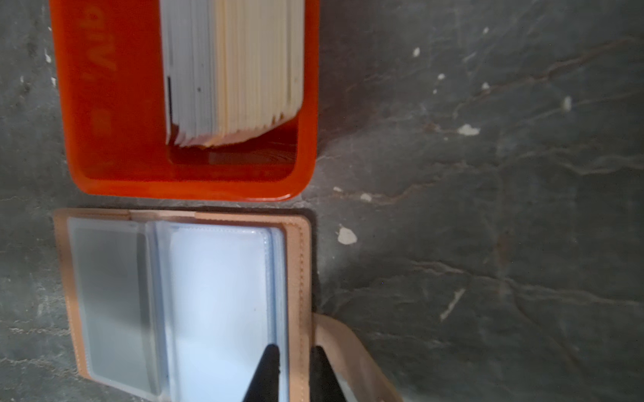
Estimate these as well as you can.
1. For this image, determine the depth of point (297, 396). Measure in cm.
11.4cm
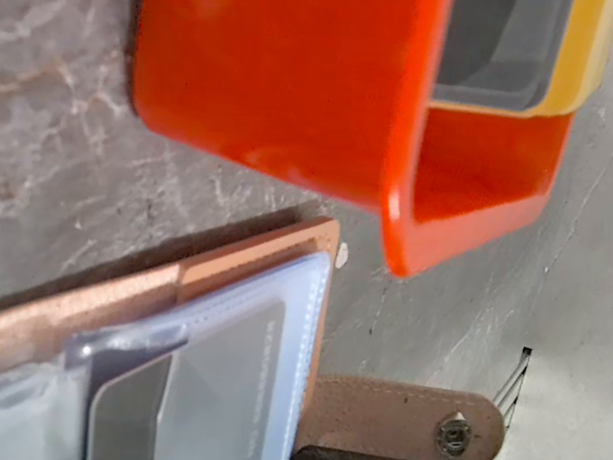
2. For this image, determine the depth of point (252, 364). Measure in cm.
11.5cm
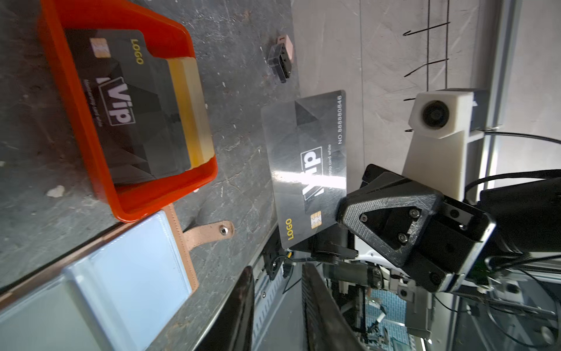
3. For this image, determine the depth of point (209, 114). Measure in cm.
25.4cm
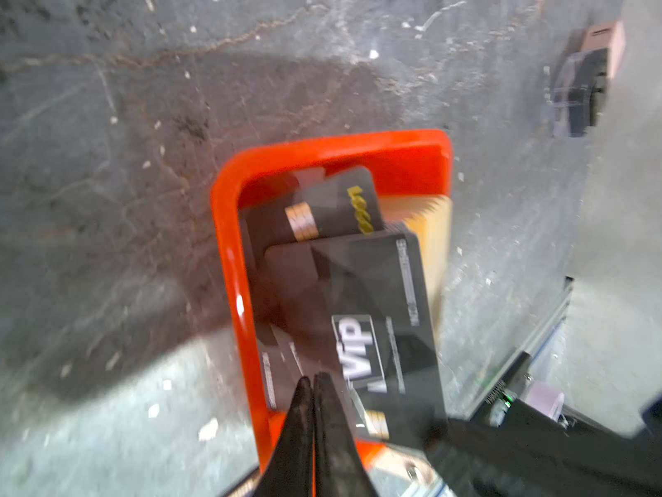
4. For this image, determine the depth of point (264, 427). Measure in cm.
8.5cm
